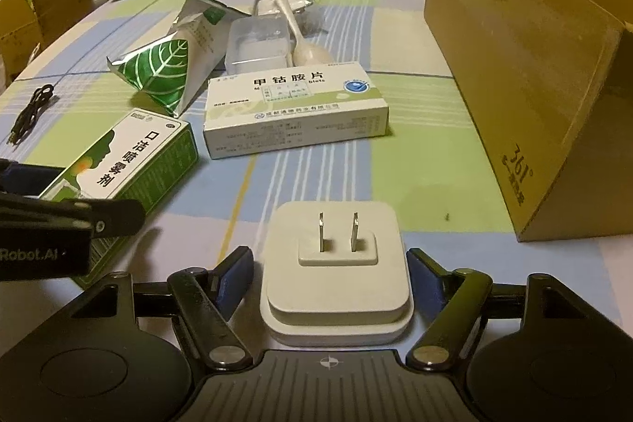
Measured along its longest side, the cardboard box near column 281, row 108 is about 0.118m.
The camera's distance to the cardboard box near column 281, row 108 comes out to 0.220m.
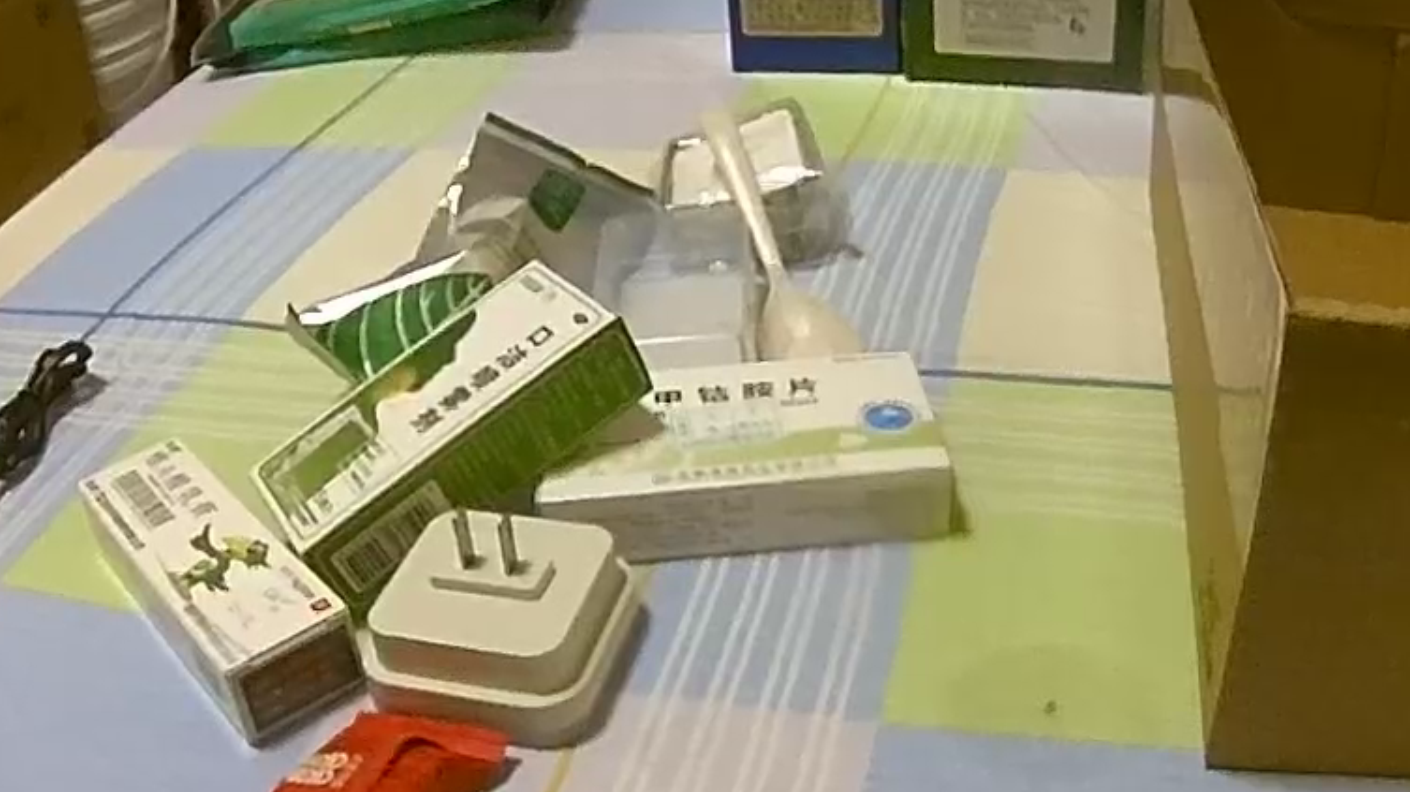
The camera's distance to the white plug adapter comes out to 0.354m.
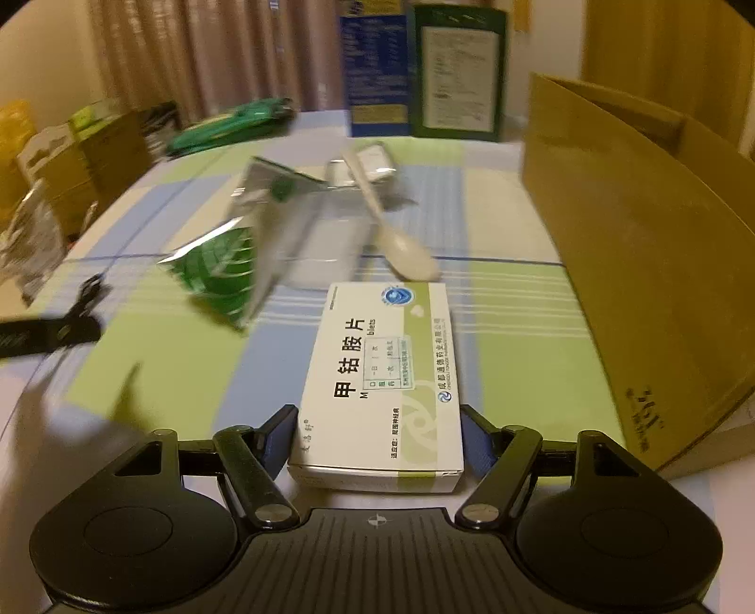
The camera's distance to the cardboard box near column 643, row 199 comes out to 0.129m.
